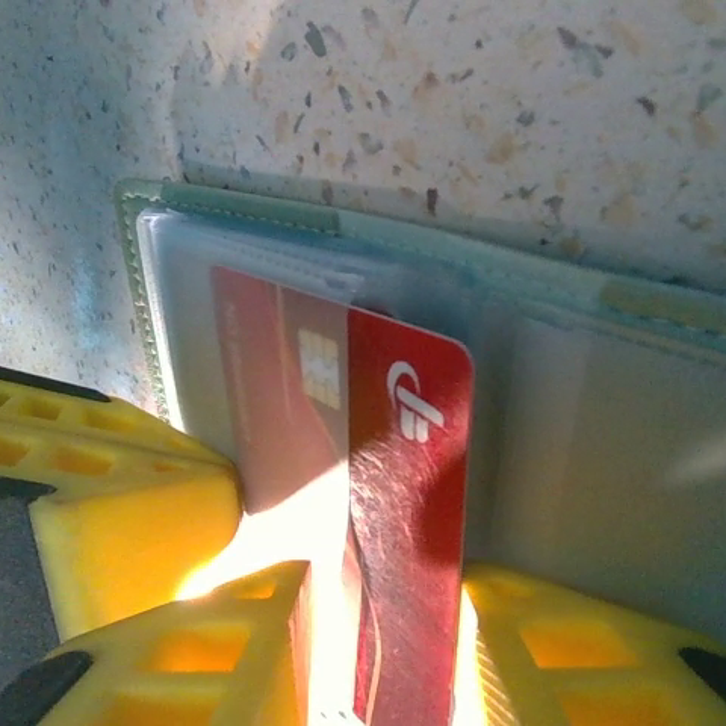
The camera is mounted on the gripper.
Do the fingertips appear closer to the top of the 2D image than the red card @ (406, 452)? no
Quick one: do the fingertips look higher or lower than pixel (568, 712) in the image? higher
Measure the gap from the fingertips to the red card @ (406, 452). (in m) 0.027 m
